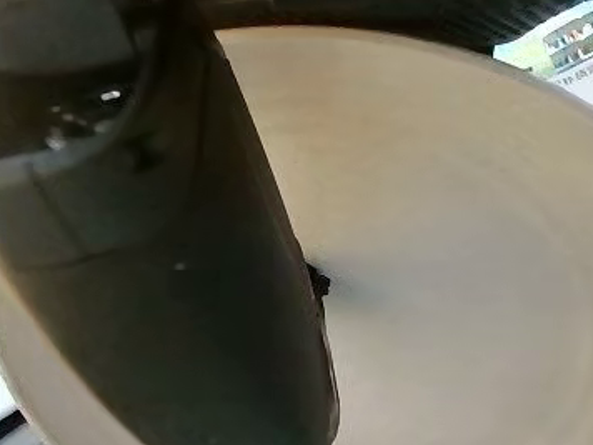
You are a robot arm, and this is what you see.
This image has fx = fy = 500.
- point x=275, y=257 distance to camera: 7.2 centimetres
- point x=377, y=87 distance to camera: 8.7 centimetres
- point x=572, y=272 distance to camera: 12.4 centimetres
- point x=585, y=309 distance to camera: 12.9 centimetres
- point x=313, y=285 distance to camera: 13.5 centimetres
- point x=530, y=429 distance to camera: 14.9 centimetres
